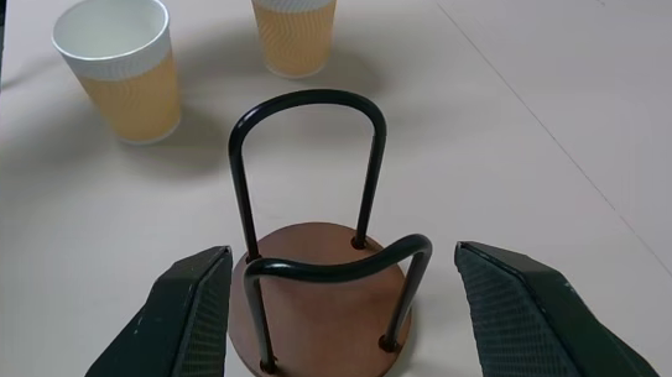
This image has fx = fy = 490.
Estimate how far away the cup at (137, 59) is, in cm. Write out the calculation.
Physical size ≈ 6.6 cm
Edge pixels: (87, 93), (169, 38)
Size in pixels = √((169 − 87)² + (93 − 38)²) = 99 px
Depth = focal length × physical size ÷ size in pixels = 490 × 6.6 ÷ 99 = 32.7 cm
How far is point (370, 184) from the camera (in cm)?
23.2
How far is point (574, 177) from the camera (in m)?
0.331
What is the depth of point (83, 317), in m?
0.278
